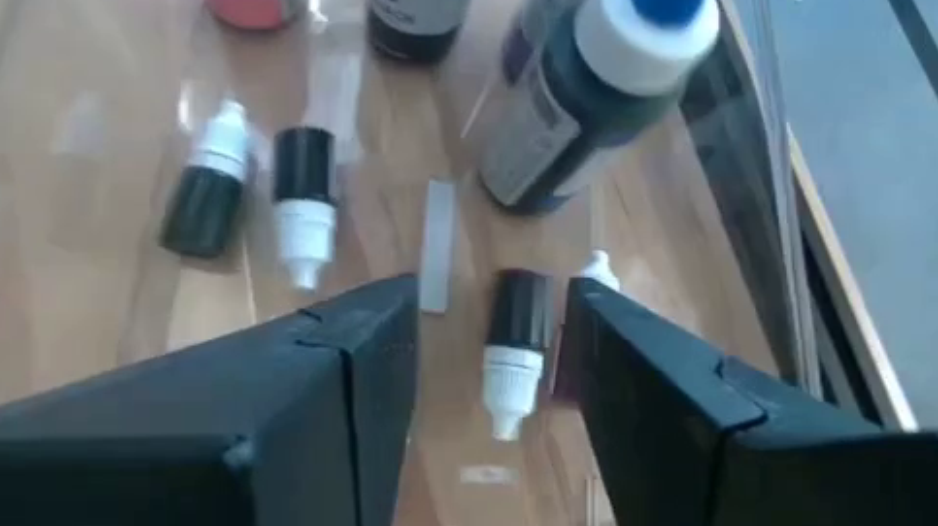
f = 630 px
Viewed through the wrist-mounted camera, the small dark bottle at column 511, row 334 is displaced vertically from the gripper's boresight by 48mm down.
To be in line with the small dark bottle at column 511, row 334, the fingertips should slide 10mm to the right.
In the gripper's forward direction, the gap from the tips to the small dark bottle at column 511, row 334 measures 62mm.
